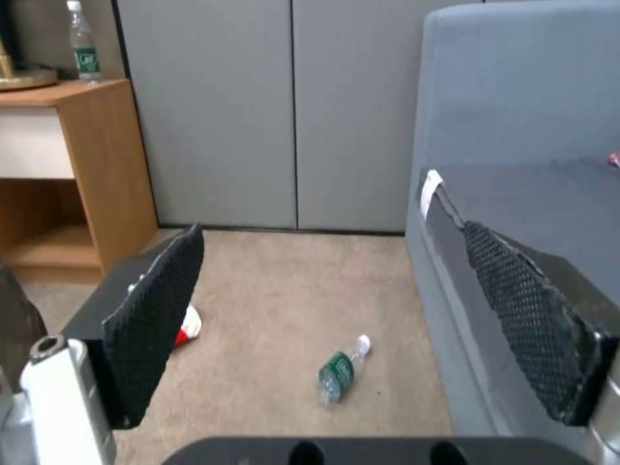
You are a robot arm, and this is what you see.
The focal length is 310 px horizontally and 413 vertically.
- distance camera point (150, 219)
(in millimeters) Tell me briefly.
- The camera is separated from point (150, 219) by 1152 mm.
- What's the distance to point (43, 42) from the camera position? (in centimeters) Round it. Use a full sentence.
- Relative to the camera, point (43, 42) sits at a depth of 103 cm.
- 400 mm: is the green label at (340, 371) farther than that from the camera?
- Yep
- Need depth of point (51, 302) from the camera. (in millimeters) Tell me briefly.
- The z-distance from the camera to point (51, 302) is 903 mm.
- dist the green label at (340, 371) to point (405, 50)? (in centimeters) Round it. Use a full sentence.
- The straight-line distance between the green label at (340, 371) and point (405, 50) is 72 cm.
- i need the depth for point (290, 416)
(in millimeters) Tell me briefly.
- The camera sees point (290, 416) at a depth of 649 mm.
